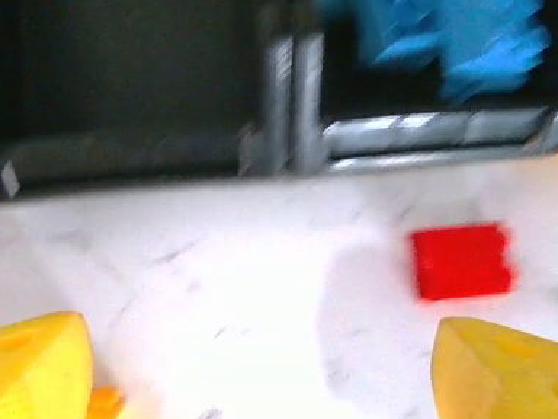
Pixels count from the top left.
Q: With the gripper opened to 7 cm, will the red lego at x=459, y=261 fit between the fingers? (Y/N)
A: Y
